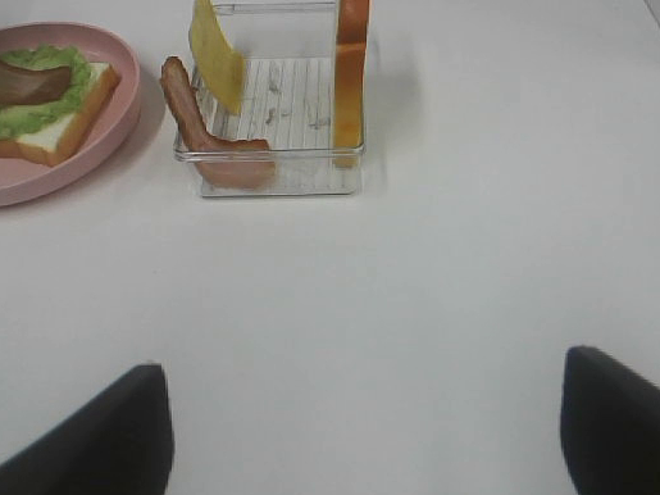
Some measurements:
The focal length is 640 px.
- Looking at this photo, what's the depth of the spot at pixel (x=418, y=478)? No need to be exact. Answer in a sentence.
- The spot at pixel (x=418, y=478) sits about 0.34 m away.
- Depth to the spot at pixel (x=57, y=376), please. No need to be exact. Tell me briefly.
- Estimated at 0.39 m.
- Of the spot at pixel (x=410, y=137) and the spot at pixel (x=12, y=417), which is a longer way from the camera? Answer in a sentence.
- The spot at pixel (x=410, y=137) is farther.
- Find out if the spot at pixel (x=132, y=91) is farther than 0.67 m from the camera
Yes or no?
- No.
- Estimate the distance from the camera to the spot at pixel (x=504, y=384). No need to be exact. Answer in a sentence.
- It's roughly 0.37 m from the lens.
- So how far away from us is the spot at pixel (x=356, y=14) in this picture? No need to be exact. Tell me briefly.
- 0.41 m or so.
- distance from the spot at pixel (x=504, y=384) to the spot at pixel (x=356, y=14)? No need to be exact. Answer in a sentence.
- That's roughly 0.25 m.
